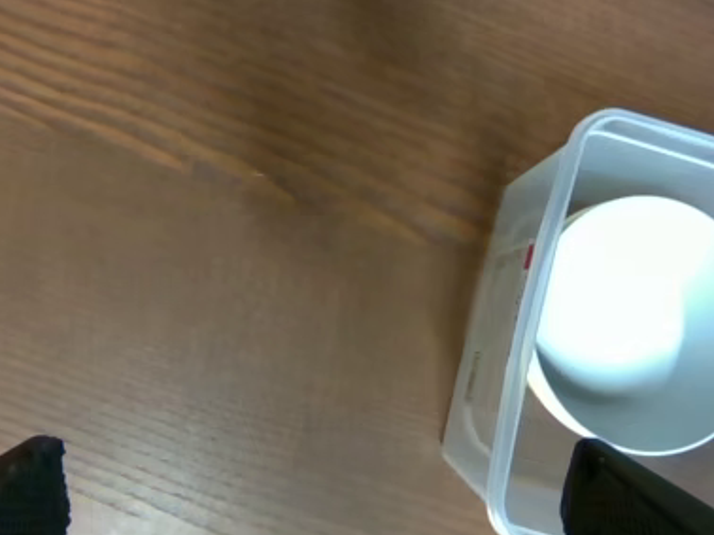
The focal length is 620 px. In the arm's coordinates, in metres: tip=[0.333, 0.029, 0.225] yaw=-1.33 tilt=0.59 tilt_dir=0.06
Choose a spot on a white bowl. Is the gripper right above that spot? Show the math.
White bowl: pixel (656, 405)
Going straight down, the gripper lands at: (251, 371)
Error right in the picture ≈ 0.201 m
Error up in the picture ≈ -0.014 m
Picture right, in the arm's axes = (cos(yaw), sin(yaw)) = (cos(-1.33), sin(-1.33)) = (0.238, -0.971)
Picture up, in the arm's axes = (-sin(yaw), cos(yaw)) = (0.971, 0.238)
Move = error right * picture right + error up * picture up = 0.201 * (0.238, -0.971) + (-0.014) * (0.971, 0.238) = (0.034, -0.199) m
Target = tip + move = (0.333, 0.029) + (0.034, -0.199) = (0.367, -0.170) m
Length of the move = sqrt(0.034^2 + (-0.199)^2) = 0.202 m
Lined up (within 0.02 m)? 0.202 >= 0.02, so no
